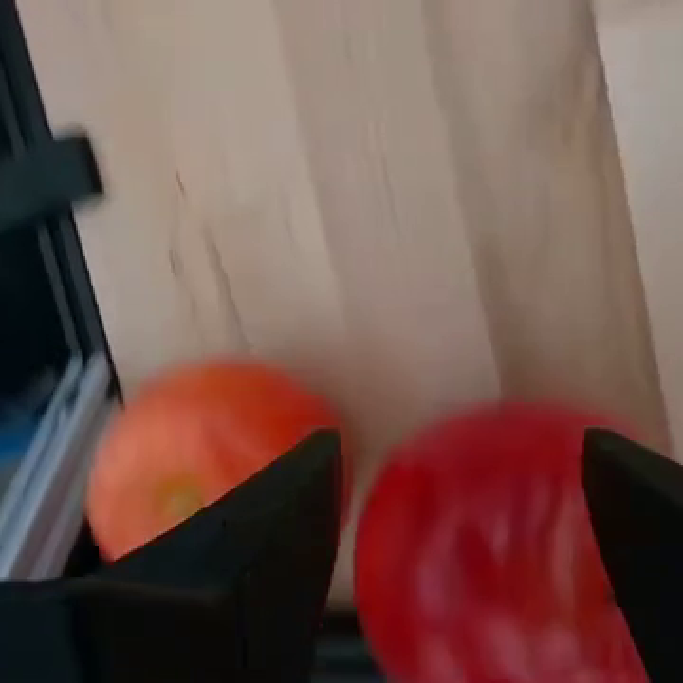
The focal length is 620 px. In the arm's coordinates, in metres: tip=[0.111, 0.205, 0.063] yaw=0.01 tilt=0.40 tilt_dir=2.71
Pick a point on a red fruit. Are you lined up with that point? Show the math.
Red fruit: pixel (496, 541)
Spot straight below the gripper: (545, 361)
Gap right in the image ~ 0.001 m
Gap up in the image ~ -0.025 m
Image right, in the arm's axes = (cos(yaw), sin(yaw)) = (cos(0.01), sin(0.01)) = (1.000, 0.010)
Image up, in the arm's axes = (-sin(yaw), cos(yaw)) = (-0.010, 1.000)
Move = gap right * image right + gap up * image up = 0.001 * (1.000, 0.010) + (-0.025) * (-0.010, 1.000) = (0.001, -0.025) m
New position = tip + move = (0.111, 0.205) + (0.001, -0.025) = (0.112, 0.180) m
Length of the move = sqrt(0.001**2 + (-0.025)**2) = 0.025 m
Lined up (within 0.02 m)? 0.025 >= 0.02, so no
